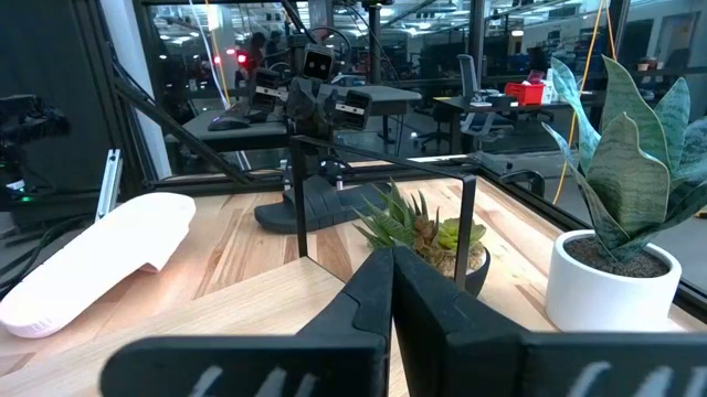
which is nearer, pixel (238, 269) or pixel (550, 311)
Answer: pixel (550, 311)
Along the viewing direction, how far away is pixel (679, 22)?
Answer: 3.546 metres
Under 0.79 metres from the camera, pixel (351, 199)?
Answer: yes
How far back from the lens is pixel (117, 335)?
Answer: 0.290 metres
